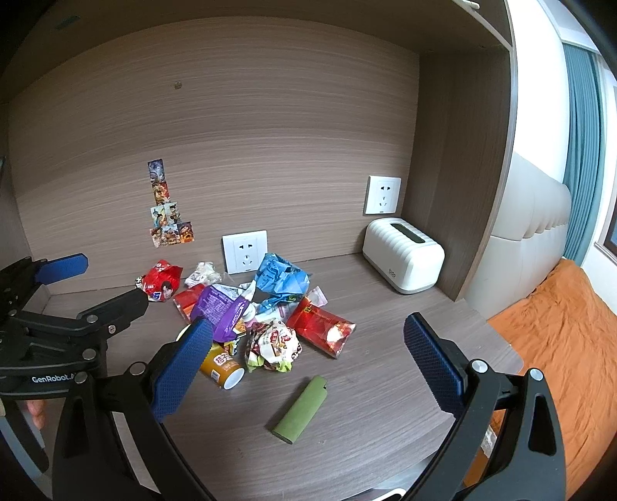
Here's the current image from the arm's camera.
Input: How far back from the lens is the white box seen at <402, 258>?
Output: ~40.3 centimetres
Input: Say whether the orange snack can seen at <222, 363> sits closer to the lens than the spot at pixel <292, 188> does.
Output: yes
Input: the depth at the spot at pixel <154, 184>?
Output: ~33.0 centimetres
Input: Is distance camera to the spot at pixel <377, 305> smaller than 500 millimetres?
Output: yes
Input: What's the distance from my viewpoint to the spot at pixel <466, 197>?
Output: ~35.1 centimetres
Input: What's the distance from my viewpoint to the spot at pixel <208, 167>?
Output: ~35.2 centimetres
